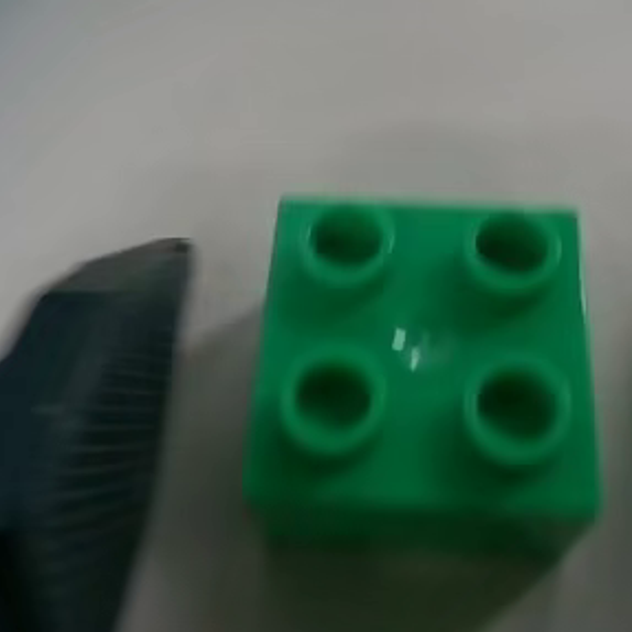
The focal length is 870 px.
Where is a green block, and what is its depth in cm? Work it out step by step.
Position in the image: (423, 371)
Endpoints: (418, 548), (432, 205)
Apparent span = sqrt((432 - 418)**2 + (548 - 205)**2) = 343 px
Physical span ~ 3.6 cm
Distance = focal length * physical span / apparent span = 870 * 3.6 / 343 = 9.1 cm
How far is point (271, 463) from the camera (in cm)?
8.0
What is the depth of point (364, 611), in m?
0.090
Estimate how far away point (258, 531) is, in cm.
9.5
